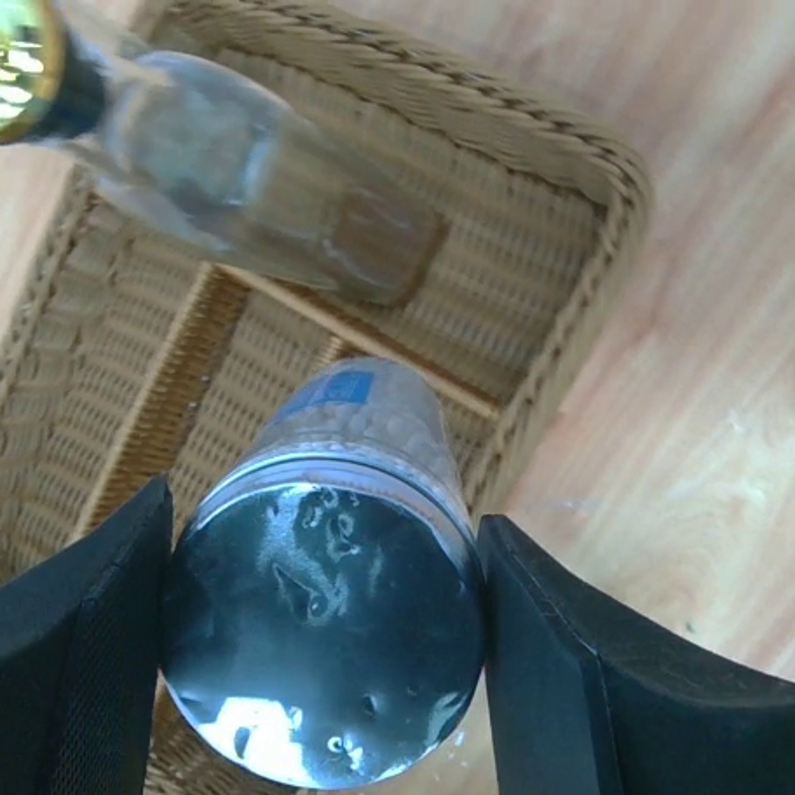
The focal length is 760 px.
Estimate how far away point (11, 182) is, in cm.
51.8
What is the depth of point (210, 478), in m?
0.449
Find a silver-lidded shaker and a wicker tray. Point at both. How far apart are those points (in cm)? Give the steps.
Silver-lidded shaker: pixel (323, 619), depth ≈ 12.0 cm
Wicker tray: pixel (143, 391), depth ≈ 40.3 cm
Difference across the image ≈ 11.7 cm
Depth difference = 40.3 - 12.0 = 28.3 cm
Distance = √(difference across the image² + depth difference²) = √(11.7² + 28.3²) = 30.6 cm
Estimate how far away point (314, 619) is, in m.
0.120
